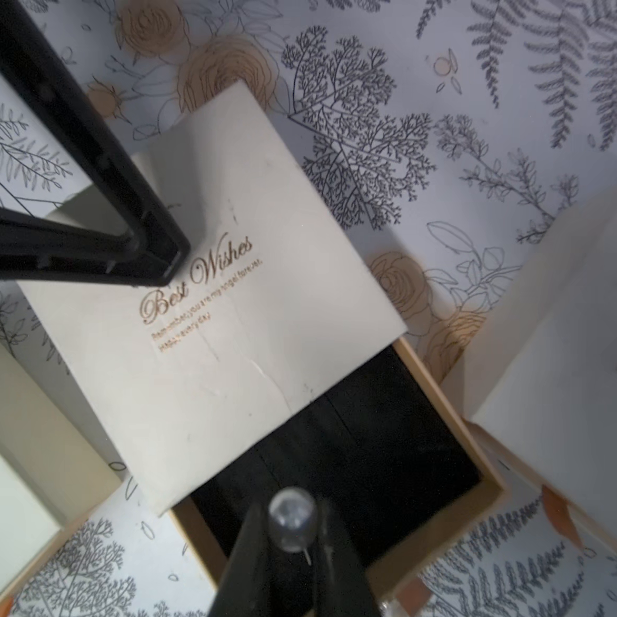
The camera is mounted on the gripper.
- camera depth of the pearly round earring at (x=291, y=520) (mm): 86
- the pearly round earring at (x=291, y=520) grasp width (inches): 0.5
